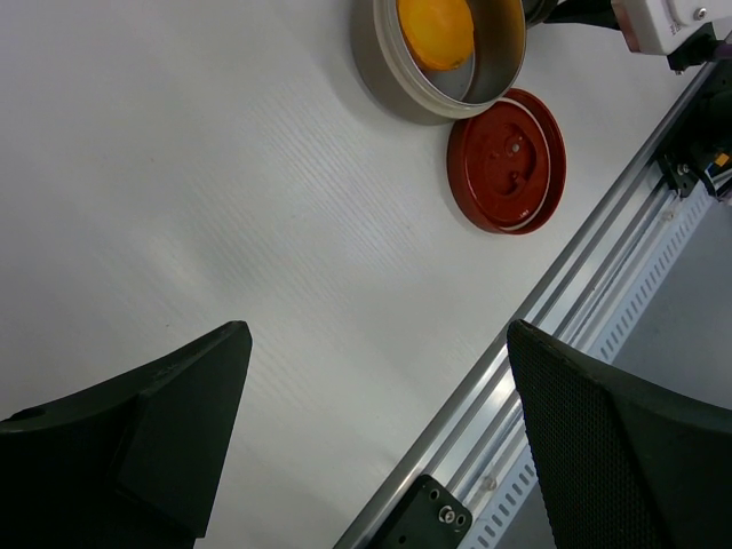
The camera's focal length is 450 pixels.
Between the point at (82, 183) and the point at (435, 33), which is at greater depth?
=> point at (435, 33)
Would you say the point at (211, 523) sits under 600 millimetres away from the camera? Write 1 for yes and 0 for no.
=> 1
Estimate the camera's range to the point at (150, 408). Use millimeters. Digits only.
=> 87
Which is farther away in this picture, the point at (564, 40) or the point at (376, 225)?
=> point at (564, 40)
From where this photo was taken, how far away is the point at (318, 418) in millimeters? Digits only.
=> 307
